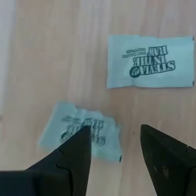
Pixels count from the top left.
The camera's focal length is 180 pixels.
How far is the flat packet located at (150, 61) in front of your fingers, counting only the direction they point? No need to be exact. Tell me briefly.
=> 3 centimeters ahead.
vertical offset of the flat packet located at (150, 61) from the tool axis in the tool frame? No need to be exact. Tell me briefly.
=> Around 4 centimeters up, I think.
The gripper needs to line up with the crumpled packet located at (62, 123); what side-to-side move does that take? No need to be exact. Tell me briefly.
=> For the crumpled packet located at (62, 123): 4 centimeters left.
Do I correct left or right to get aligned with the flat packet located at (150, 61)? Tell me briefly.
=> Right.
